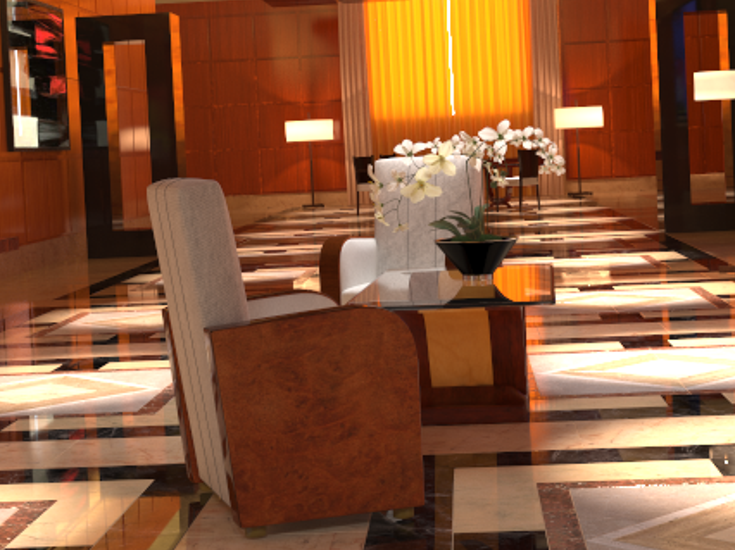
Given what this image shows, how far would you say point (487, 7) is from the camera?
2669cm

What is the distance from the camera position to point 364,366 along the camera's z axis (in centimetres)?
413

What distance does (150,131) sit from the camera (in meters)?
15.7

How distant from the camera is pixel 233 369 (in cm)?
402

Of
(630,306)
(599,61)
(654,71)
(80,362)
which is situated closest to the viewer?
(80,362)

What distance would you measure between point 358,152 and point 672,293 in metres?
17.5

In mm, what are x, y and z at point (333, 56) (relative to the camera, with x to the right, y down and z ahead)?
(-599, -3900, 27025)

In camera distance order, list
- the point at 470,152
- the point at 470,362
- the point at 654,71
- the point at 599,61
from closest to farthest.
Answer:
1. the point at 470,362
2. the point at 470,152
3. the point at 654,71
4. the point at 599,61

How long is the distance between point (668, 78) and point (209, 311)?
39.0ft

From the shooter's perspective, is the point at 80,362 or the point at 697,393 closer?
the point at 697,393

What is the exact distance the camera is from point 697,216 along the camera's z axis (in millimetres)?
15390

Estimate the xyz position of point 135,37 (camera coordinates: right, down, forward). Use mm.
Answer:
(-2380, -2443, 15584)

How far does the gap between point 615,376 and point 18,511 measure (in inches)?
113

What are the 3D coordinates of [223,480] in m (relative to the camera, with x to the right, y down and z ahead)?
(-0.40, 0.56, 4.26)

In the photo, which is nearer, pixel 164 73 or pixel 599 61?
pixel 164 73

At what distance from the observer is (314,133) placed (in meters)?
26.0

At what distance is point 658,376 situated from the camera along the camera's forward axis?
648cm

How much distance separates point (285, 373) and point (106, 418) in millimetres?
2248

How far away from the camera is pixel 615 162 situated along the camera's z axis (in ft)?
88.1

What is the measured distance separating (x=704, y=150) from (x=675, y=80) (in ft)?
38.7

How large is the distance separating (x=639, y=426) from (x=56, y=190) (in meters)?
10.8

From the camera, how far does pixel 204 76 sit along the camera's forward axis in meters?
27.2

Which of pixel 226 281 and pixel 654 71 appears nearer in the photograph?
pixel 226 281
